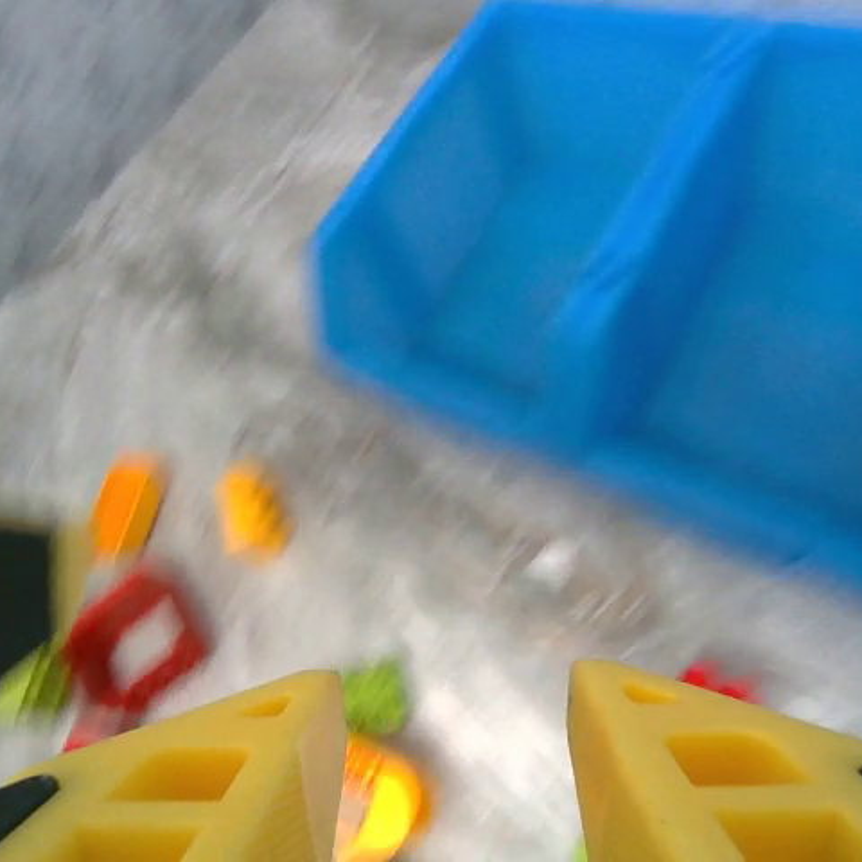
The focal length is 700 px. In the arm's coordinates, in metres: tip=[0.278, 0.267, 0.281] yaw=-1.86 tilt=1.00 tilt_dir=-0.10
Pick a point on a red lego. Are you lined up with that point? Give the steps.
Red lego: at (140, 636)
Going straight down, the gripper lands at: (618, 795)
Gap right in the image ~ -0.264 m
Gap up in the image ~ 0.089 m
Image right, in the arm's axes = (cos(yaw), sin(yaw)) = (cos(-1.86), sin(-1.86)) = (-0.285, -0.958)
Image up, in the arm's axes = (-sin(yaw), cos(yaw)) = (0.958, -0.285)
Move = gap right * image right + gap up * image up = -0.264 * (-0.285, -0.958) + 0.089 * (0.958, -0.285) = (0.161, 0.228) m
Goal = tip + move = (0.278, 0.267) + (0.161, 0.228) = (0.439, 0.495) m
Distance to move = sqrt(0.161**2 + 0.228**2) = 0.279 m
Lined up (within 0.02 m)? 0.279 >= 0.02, so no
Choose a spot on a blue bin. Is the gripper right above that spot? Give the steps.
Blue bin: at (690, 255)
Going straight down, the gripper lands at: (618, 795)
Gap right in the image ~ 0.074 m
Gap up in the image ~ 0.246 m
Image right, in the arm's axes = (cos(yaw), sin(yaw)) = (cos(-1.86), sin(-1.86)) = (-0.285, -0.958)
Image up, in the arm's axes = (-sin(yaw), cos(yaw)) = (0.958, -0.285)
Move = gap right * image right + gap up * image up = 0.074 * (-0.285, -0.958) + 0.246 * (0.958, -0.285) = (0.215, -0.141) m
Goal = tip + move = (0.278, 0.267) + (0.215, -0.141) = (0.493, 0.126) m
Distance to move = sqrt(0.215**2 + (-0.141)**2) = 0.257 m
Lined up (within 0.02 m)? 0.257 >= 0.02, so no
